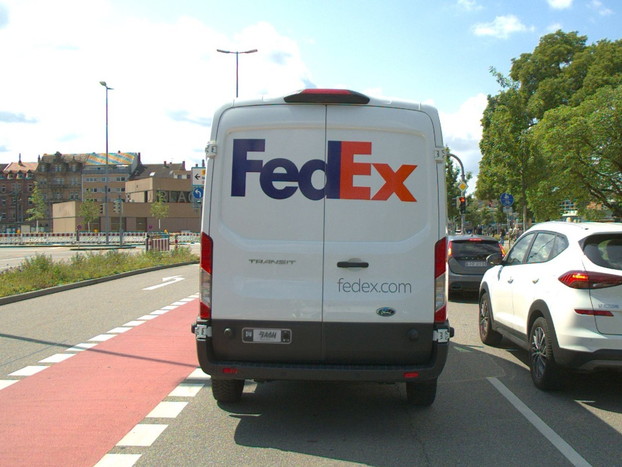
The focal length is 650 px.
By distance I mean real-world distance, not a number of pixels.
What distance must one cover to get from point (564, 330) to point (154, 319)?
7217mm

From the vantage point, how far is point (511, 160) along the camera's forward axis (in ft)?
64.8

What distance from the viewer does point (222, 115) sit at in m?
5.11

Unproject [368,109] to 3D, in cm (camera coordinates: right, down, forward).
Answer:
(44, -90, 496)

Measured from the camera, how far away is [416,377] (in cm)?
482

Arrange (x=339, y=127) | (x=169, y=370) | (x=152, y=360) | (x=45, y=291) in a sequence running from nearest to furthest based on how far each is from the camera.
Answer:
(x=339, y=127), (x=169, y=370), (x=152, y=360), (x=45, y=291)

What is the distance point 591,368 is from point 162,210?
71148 millimetres

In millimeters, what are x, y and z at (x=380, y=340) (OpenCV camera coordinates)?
(510, 745, 4765)

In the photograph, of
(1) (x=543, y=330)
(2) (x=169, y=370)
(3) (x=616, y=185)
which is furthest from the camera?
(3) (x=616, y=185)

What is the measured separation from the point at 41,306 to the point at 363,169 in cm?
992

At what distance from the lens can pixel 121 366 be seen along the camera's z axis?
7451 millimetres

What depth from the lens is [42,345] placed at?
343 inches

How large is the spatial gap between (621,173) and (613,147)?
2893mm

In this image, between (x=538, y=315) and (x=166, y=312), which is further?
(x=166, y=312)

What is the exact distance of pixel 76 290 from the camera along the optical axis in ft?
52.0

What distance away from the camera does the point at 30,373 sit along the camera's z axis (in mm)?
7048

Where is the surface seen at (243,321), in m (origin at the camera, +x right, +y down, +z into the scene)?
(-0.50, 0.62, 4.93)

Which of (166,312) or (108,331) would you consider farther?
(166,312)

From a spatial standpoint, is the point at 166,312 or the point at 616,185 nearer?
the point at 166,312

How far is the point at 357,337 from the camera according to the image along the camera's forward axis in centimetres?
477

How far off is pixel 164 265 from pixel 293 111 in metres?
19.7

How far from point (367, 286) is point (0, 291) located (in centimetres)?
1073

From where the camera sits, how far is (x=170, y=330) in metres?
10.1
